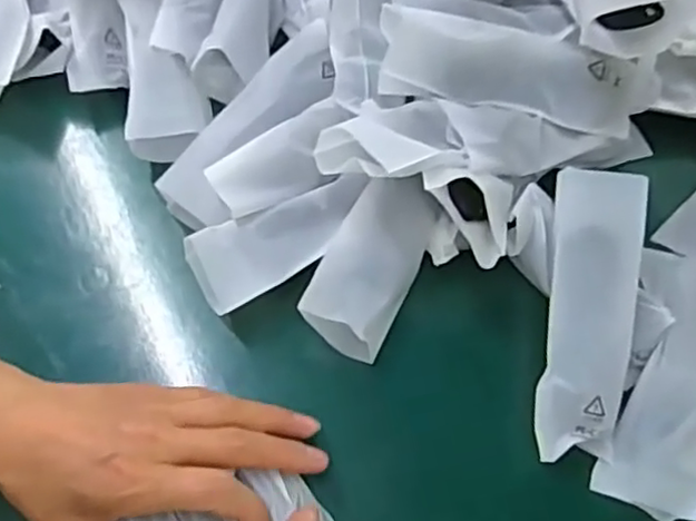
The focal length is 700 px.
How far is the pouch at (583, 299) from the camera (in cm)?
37.6
